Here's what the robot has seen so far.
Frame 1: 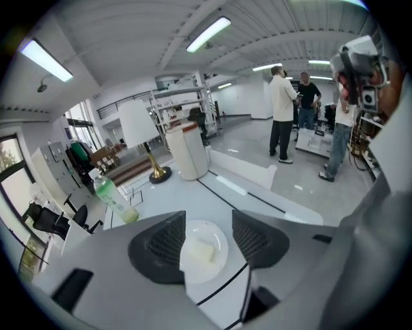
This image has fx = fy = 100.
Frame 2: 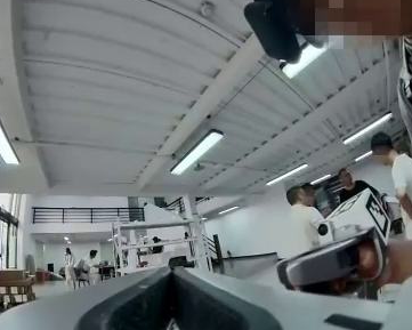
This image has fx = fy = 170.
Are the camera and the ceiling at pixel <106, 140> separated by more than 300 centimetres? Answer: No
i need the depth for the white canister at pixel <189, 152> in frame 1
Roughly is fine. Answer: Roughly 36 centimetres from the viewpoint.
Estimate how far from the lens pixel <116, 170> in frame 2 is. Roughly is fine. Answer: 303 centimetres.
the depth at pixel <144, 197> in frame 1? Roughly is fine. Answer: Roughly 38 centimetres.
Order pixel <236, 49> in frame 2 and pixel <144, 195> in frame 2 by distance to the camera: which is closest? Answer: Pixel <236, 49> in frame 2 is nearer the lens.
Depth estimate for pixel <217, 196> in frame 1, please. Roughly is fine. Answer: About 33 centimetres.
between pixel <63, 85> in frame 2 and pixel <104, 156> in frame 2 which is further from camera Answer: Pixel <104, 156> in frame 2 sits farther back.
